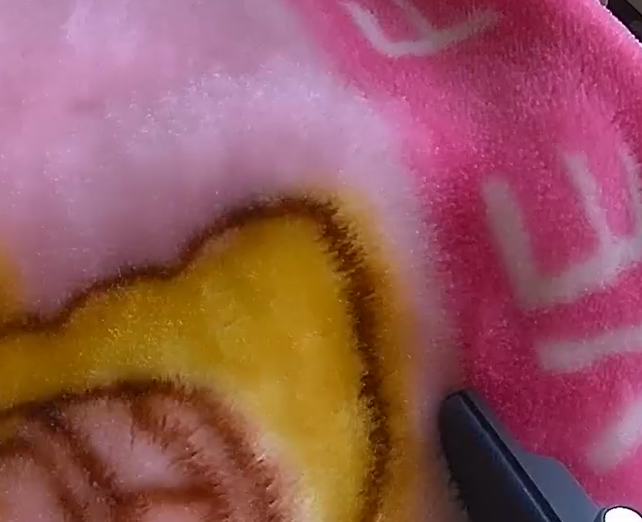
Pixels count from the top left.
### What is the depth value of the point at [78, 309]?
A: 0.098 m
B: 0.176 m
A

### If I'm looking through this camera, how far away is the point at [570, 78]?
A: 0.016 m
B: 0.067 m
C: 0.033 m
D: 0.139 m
D

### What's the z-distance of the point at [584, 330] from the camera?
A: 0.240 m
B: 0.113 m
B

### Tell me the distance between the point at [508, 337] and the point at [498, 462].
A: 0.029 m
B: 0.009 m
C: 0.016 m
A

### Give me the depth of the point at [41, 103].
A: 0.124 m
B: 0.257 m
A

